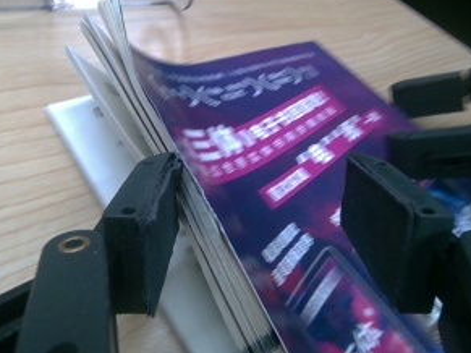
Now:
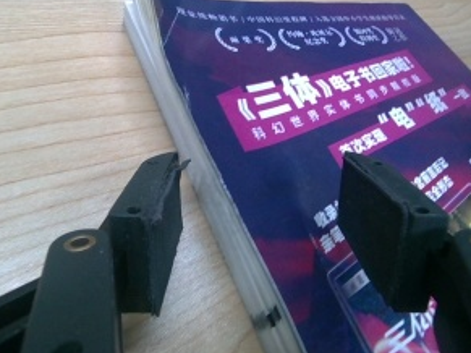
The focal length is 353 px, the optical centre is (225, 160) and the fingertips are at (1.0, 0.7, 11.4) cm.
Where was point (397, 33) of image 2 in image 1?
[309, 70]
